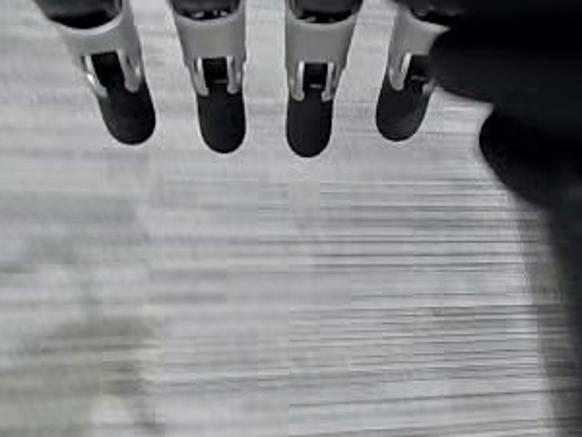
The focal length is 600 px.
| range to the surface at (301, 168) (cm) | 68.8 |
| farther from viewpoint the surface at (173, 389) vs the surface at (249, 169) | surface at (249, 169) |
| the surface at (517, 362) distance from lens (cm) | 65.5 |
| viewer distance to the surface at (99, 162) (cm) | 64.2 |
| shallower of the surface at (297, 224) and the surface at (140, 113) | surface at (140, 113) |
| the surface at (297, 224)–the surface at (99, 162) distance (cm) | 21.6 |
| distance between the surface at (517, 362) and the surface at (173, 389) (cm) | 37.3 |
